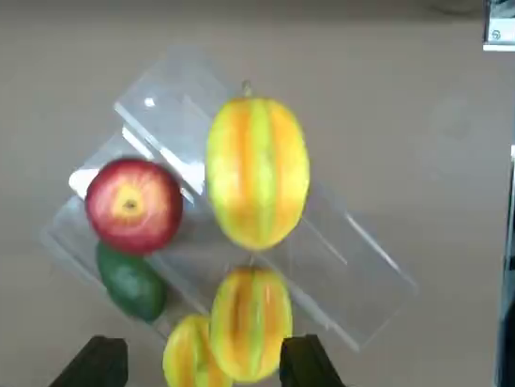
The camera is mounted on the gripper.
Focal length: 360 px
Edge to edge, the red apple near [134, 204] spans 7.3 centimeters.
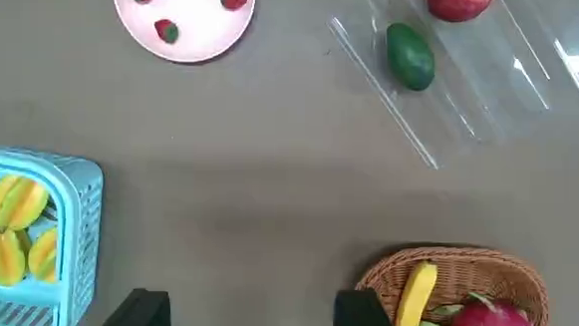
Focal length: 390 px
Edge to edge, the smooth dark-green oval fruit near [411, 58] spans 5.8 centimeters.
